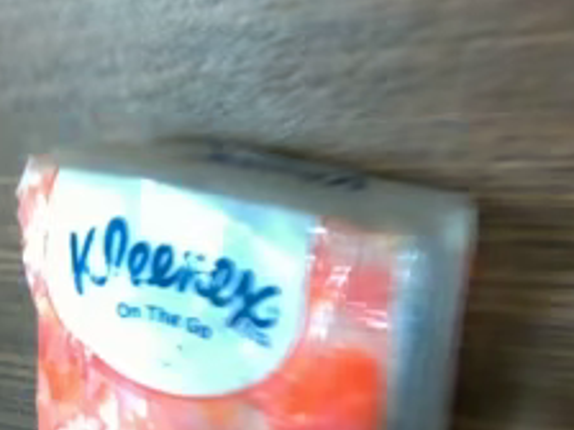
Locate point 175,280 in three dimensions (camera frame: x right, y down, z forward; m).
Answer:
(-0.013, 0.008, 0.096)

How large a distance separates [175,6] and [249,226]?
0.145 ft

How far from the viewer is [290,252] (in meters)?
0.090

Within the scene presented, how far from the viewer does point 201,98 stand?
0.121m

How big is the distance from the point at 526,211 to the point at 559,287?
0.010 m

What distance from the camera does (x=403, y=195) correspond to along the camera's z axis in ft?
0.337

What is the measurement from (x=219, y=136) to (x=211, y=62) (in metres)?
0.011

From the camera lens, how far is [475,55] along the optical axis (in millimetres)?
103

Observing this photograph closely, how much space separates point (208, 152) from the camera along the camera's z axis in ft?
0.387

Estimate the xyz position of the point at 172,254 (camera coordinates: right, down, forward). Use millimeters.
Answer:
(-13, 5, 95)

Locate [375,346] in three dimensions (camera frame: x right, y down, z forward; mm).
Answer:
(9, 14, 88)

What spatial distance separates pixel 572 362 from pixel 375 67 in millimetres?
44

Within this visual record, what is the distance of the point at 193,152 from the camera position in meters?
0.118

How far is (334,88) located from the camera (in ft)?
0.366

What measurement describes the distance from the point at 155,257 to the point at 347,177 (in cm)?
2.8

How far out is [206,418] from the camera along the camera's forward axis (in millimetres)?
98

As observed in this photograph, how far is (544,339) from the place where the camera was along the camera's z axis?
106 mm
